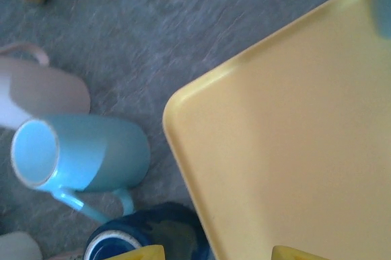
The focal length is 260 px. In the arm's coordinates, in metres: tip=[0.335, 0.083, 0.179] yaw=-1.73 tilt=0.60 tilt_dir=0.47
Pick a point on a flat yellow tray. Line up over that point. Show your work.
Flat yellow tray: at (303, 148)
Going straight down, the gripper lands at: (283, 199)
Offset right in the image ≈ 0.018 m
Offset up in the image ≈ 0.048 m
Image right, in the arm's axes = (cos(yaw), sin(yaw)) = (cos(-1.73), sin(-1.73)) = (-0.159, -0.987)
Image up, in the arm's axes = (-sin(yaw), cos(yaw)) = (0.987, -0.159)
Move = offset right · image right + offset up · image up = 0.018 · (-0.159, -0.987) + 0.048 · (0.987, -0.159) = (0.045, -0.025) m
Goal = tip + move = (0.335, 0.083) + (0.045, -0.025) = (0.380, 0.058) m
Length of the move = √(0.045² + (-0.025)²) = 0.051 m
Lined up already (within 0.02 m)? 0.051 ≥ 0.02, so no
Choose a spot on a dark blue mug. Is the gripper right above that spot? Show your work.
Dark blue mug: at (177, 243)
Going straight down, the gripper lands at: (283, 199)
Offset right in the image ≈ -0.082 m
Offset up in the image ≈ -0.034 m
Image right, in the arm's axes = (cos(yaw), sin(yaw)) = (cos(-1.73), sin(-1.73)) = (-0.159, -0.987)
Image up, in the arm's axes = (-sin(yaw), cos(yaw)) = (0.987, -0.159)
Move = offset right · image right + offset up · image up = -0.082 · (-0.159, -0.987) + (-0.034) · (0.987, -0.159) = (-0.021, 0.086) m
Goal = tip + move = (0.335, 0.083) + (-0.021, 0.086) = (0.314, 0.169) m
Length of the move = √((-0.021)² + 0.086²) = 0.089 m
Lined up (within 0.02 m)? 0.089 ≥ 0.02, so no
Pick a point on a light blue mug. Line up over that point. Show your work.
Light blue mug: at (81, 158)
Going straight down, the gripper lands at: (283, 199)
Offset right in the image ≈ -0.152 m
Offset up in the image ≈ 0.038 m
Image right, in the arm's axes = (cos(yaw), sin(yaw)) = (cos(-1.73), sin(-1.73)) = (-0.159, -0.987)
Image up, in the arm's axes = (-sin(yaw), cos(yaw)) = (0.987, -0.159)
Move = offset right · image right + offset up · image up = -0.152 · (-0.159, -0.987) + 0.038 · (0.987, -0.159) = (0.062, 0.144) m
Goal = tip + move = (0.335, 0.083) + (0.062, 0.144) = (0.397, 0.227) m
Length of the move = √(0.062² + 0.144²) = 0.157 m
Lined up already (within 0.02 m)? 0.157 ≥ 0.02, so no
